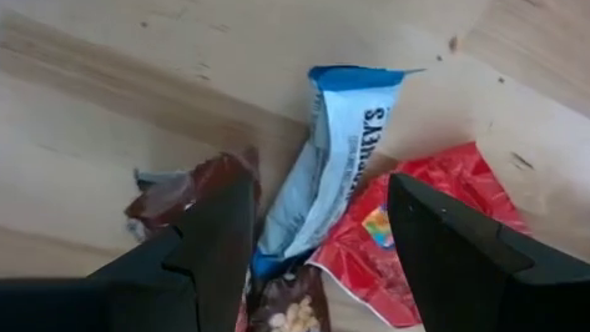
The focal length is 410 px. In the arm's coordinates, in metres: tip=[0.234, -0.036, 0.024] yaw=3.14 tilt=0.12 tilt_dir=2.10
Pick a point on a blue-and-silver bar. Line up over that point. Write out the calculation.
Blue-and-silver bar: pixel (339, 159)
Spot straight below the gripper: (325, 164)
Gap right in the picture ≈ 0.004 m
Gap up in the picture ≈ 0.002 m
Picture right, in the arm's axes = (cos(yaw), sin(yaw)) = (cos(3.14), sin(3.14)) = (-1.000, 0.002)
Picture up, in the arm's axes = (-sin(yaw), cos(yaw)) = (-0.002, -1.000)
Move = gap right × picture right + gap up × picture up = 0.004 × (-1.000, 0.002) + 0.002 × (-0.002, -1.000) = (-0.004, -0.002) m
Target = tip + move = (0.234, -0.036) + (-0.004, -0.002) = (0.230, -0.038) m
Length of the move = √((-0.004)² + (-0.002)²) = 0.004 m
Lined up before moving (within 0.02 m)? 0.004 < 0.02, so yes
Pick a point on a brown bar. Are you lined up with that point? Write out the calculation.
Brown bar: pixel (186, 191)
Spot straight below the gripper: (325, 164)
Gap right in the picture ≈ -0.042 m
Gap up in the picture ≈ -0.006 m
Picture right, in the arm's axes = (cos(yaw), sin(yaw)) = (cos(3.14), sin(3.14)) = (-1.000, 0.002)
Picture up, in the arm's axes = (-sin(yaw), cos(yaw)) = (-0.002, -1.000)
Move = gap right × picture right + gap up × picture up = -0.042 × (-1.000, 0.002) + (-0.006) × (-0.002, -1.000) = (0.042, 0.006) m
Target = tip + move = (0.234, -0.036) + (0.042, 0.006) = (0.276, -0.030) m
Length of the move = √(0.042² + 0.006²) = 0.042 m
Lined up (within 0.02 m)? 0.042 ≥ 0.02, so no
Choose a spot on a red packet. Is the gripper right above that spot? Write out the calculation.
Red packet: pixel (465, 175)
Spot straight below the gripper: (325, 164)
Gap right in the picture ≈ 0.056 m
Gap up in the picture ≈ -0.019 m
Picture right, in the arm's axes = (cos(yaw), sin(yaw)) = (cos(3.14), sin(3.14)) = (-1.000, 0.002)
Picture up, in the arm's axes = (-sin(yaw), cos(yaw)) = (-0.002, -1.000)
Move = gap right × picture right + gap up × picture up = 0.056 × (-1.000, 0.002) + (-0.019) × (-0.002, -1.000) = (-0.056, 0.019) m
Target = tip + move = (0.234, -0.036) + (-0.056, 0.019) = (0.178, -0.017) m
Length of the move = √((-0.056)² + 0.019²) = 0.059 m
Lined up (within 0.02 m)? 0.059 ≥ 0.02, so no
